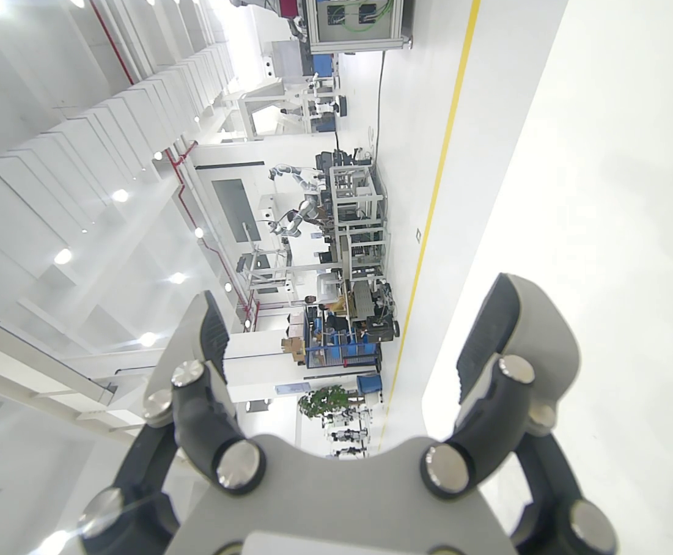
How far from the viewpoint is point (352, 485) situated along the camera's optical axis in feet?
0.186

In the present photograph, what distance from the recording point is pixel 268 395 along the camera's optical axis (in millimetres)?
5817

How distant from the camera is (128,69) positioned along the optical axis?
16.015 feet

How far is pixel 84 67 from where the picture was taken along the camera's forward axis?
430.7cm

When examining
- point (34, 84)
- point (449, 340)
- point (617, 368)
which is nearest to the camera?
point (617, 368)

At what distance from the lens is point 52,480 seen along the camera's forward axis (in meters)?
3.942

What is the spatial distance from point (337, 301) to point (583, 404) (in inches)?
183.61

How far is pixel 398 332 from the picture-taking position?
4110 mm

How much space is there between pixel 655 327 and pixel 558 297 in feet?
0.276

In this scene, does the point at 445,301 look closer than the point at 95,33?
Yes

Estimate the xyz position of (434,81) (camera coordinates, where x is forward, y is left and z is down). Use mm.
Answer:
(2002, -747, -1481)

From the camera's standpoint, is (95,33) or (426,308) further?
(95,33)

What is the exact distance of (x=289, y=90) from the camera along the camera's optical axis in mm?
6097

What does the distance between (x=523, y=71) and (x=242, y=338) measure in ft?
20.220

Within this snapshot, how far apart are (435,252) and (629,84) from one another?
2.322 meters

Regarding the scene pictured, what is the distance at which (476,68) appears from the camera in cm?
147.4

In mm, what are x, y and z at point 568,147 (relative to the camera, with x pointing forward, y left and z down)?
(242, -215, -121)

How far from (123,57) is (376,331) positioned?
20.839 feet

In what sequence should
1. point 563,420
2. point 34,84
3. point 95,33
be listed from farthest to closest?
point 95,33, point 34,84, point 563,420

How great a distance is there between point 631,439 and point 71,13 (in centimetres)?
691.7

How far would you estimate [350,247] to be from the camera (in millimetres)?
4258

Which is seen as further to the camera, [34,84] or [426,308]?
[34,84]

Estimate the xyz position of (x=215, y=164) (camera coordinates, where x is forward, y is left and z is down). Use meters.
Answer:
(6.416, 2.821, -2.648)
